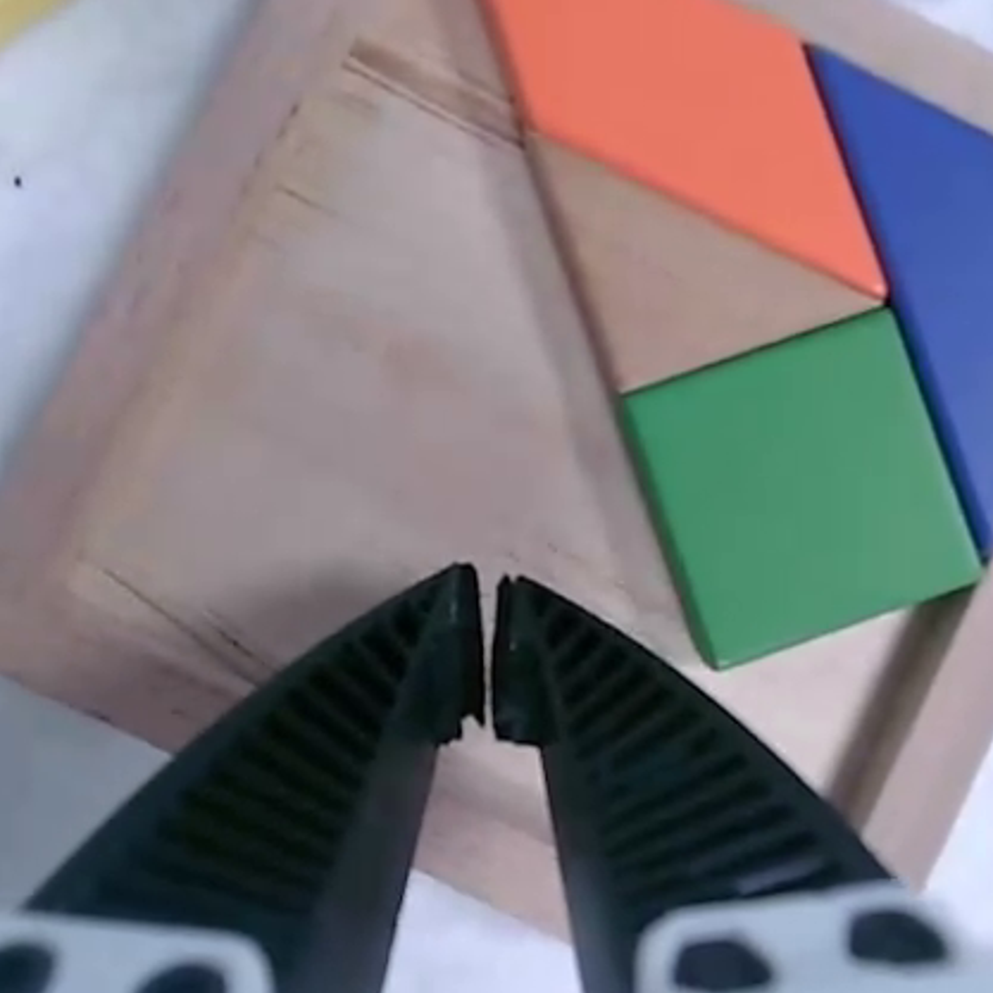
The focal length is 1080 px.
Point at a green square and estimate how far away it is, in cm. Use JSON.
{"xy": [803, 479], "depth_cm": 13.0}
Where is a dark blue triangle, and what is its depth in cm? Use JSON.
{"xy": [982, 289], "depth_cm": 13.2}
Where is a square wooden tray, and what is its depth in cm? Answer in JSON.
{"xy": [96, 415], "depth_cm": 13.5}
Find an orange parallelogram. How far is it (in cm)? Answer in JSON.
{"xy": [672, 84], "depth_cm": 13.4}
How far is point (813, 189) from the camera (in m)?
0.133
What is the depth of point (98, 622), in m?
0.134
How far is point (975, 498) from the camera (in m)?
0.131
